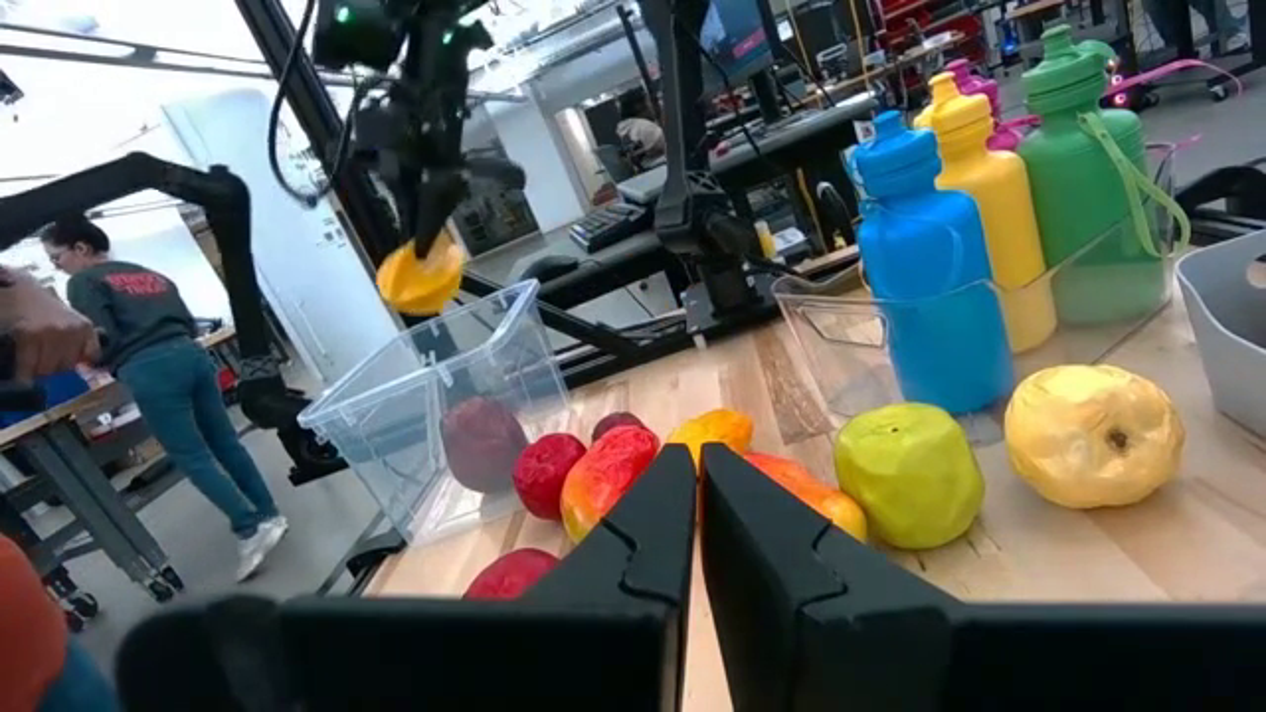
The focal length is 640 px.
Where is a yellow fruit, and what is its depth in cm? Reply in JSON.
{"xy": [1096, 436], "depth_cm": 28.6}
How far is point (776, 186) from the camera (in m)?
1.259
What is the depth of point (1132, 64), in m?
4.339
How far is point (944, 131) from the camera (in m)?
0.412
